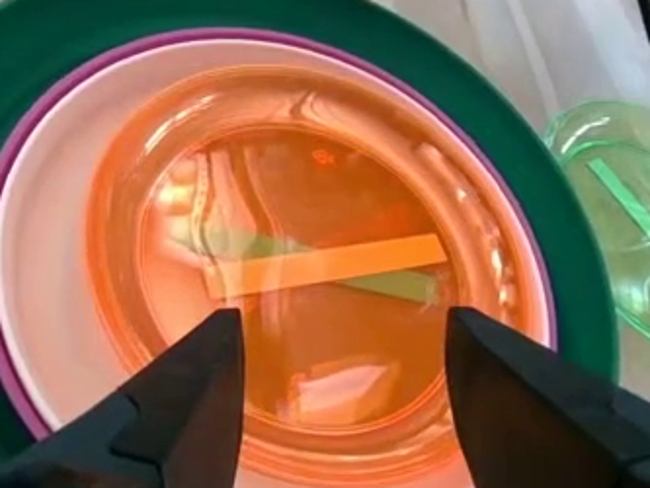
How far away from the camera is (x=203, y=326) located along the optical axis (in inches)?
3.80

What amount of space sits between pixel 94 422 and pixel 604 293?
21.3 cm

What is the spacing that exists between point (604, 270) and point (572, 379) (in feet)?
0.594

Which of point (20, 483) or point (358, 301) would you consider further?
point (358, 301)

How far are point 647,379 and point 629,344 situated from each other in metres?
0.016

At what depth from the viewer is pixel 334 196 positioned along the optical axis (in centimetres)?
23.7

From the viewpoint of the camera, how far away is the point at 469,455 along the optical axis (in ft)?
0.319

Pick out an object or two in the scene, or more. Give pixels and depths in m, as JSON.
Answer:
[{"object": "pale plate", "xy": [49, 264], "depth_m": 0.177}, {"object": "translucent orange plate", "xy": [301, 244], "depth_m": 0.223}]

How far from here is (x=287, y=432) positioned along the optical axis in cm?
17.8

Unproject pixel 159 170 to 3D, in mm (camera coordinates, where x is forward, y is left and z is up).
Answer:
(210, 56, 24)

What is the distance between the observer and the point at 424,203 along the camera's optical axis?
0.244 meters

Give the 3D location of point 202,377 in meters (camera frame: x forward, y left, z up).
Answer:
(0.078, 0.015, -0.017)

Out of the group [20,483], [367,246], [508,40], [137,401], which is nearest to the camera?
[20,483]

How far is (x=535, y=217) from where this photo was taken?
26.0 centimetres

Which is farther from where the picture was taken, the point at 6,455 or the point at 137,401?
the point at 6,455

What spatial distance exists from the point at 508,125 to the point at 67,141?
0.594ft

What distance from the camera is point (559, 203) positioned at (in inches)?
10.34

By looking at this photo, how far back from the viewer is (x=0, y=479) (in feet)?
0.117
